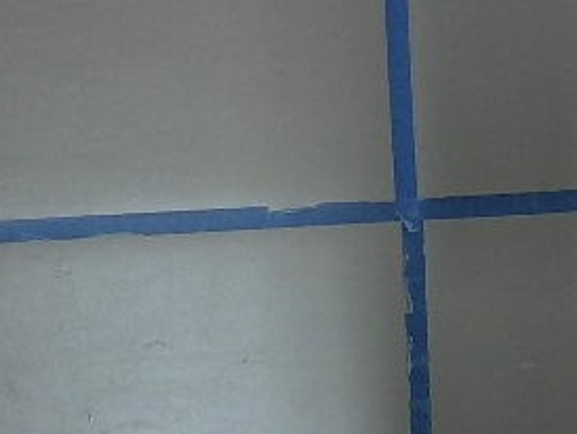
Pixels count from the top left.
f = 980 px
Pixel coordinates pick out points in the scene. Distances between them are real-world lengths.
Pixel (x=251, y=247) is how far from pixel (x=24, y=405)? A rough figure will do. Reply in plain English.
Looks like 13 centimetres.

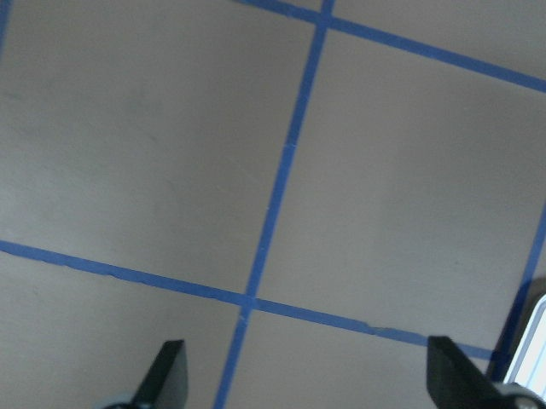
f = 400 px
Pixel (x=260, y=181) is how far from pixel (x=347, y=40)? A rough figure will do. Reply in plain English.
Looks like 13 centimetres.

